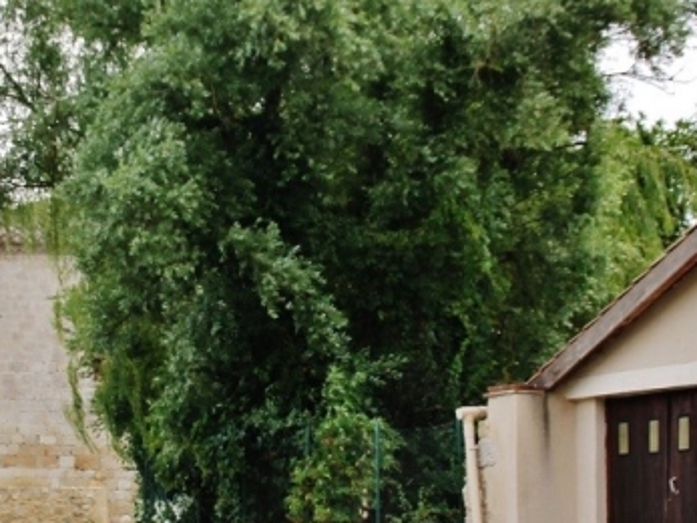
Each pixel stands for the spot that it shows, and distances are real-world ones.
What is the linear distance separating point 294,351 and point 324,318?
1.44 m

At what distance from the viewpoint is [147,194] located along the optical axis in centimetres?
2079

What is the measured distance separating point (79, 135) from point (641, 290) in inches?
490

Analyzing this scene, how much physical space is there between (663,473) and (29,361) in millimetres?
29327

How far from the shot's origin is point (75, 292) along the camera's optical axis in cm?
2737

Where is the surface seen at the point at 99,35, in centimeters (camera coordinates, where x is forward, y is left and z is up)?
(2449, 360, 327)

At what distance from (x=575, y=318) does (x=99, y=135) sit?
8.23m

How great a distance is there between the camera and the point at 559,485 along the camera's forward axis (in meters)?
18.3

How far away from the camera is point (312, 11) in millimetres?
20832

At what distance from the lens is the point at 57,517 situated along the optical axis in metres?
43.9

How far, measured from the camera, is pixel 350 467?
21.4 metres

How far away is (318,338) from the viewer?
22325mm

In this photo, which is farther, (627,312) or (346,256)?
(346,256)

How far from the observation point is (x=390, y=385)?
79.4 feet

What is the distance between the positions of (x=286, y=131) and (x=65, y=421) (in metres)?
23.2

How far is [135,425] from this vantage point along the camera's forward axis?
2787cm

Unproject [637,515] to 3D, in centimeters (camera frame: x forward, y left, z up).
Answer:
(1764, -301, -264)

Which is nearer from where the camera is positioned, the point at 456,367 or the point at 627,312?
the point at 627,312

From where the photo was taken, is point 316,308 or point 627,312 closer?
point 627,312

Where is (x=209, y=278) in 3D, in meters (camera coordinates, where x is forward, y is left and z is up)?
(22.47, 1.84, -0.23)

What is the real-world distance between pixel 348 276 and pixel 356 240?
727 millimetres
